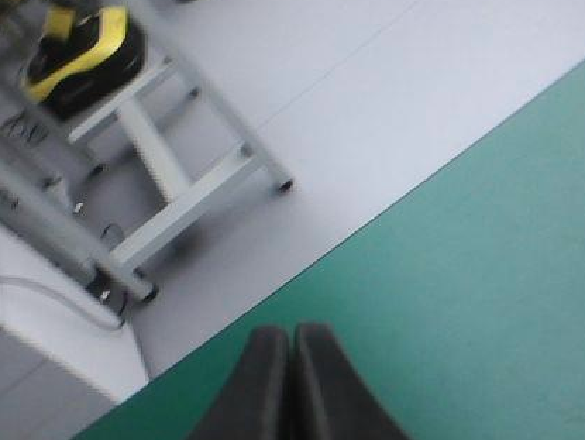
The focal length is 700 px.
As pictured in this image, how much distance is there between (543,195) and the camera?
22.72 inches

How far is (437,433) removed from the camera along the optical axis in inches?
19.39

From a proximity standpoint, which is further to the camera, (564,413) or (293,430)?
(564,413)

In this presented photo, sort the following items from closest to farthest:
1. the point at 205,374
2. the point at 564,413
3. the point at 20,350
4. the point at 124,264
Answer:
the point at 564,413 < the point at 205,374 < the point at 20,350 < the point at 124,264

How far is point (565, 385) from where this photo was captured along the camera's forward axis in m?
0.471

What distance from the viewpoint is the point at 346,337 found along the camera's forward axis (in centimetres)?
58.2

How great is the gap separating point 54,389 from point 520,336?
1.121 metres

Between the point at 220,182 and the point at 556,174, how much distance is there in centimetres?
140.8

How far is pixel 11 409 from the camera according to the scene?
1.384 m

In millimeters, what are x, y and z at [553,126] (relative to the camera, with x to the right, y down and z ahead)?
(230, -83, 619)

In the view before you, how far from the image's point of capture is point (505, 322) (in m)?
0.518

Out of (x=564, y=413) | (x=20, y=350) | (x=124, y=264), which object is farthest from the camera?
(x=124, y=264)

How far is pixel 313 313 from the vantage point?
0.615 m

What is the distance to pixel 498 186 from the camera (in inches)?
23.81

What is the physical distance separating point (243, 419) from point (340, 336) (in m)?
0.508

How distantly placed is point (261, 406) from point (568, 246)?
494 mm

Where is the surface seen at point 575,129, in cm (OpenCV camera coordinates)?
(24.4, -7.9, 60.5)

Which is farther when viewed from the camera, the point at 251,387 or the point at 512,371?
the point at 512,371

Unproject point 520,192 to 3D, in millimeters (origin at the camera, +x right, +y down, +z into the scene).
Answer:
(191, -23, 589)

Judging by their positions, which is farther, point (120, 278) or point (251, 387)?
point (120, 278)

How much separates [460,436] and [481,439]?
0.58 inches

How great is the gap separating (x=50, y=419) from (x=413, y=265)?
108.7cm

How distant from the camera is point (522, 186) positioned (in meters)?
0.592
